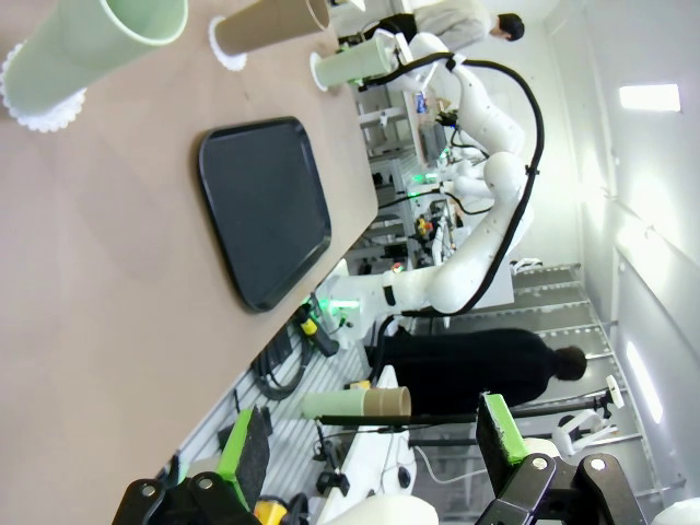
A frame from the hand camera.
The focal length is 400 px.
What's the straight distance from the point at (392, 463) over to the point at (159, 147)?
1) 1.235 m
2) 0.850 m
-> 1) 1.235 m
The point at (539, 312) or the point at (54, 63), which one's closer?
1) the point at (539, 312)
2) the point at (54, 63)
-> 2) the point at (54, 63)
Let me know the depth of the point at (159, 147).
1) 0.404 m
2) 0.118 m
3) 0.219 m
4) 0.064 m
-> 1) 0.404 m
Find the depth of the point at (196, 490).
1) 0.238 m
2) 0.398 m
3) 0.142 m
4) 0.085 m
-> 4) 0.085 m
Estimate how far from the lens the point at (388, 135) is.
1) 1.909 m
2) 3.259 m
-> 2) 3.259 m
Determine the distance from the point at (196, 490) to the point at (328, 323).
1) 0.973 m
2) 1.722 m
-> 1) 0.973 m
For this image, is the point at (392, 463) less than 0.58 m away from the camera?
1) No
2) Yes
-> 1) No
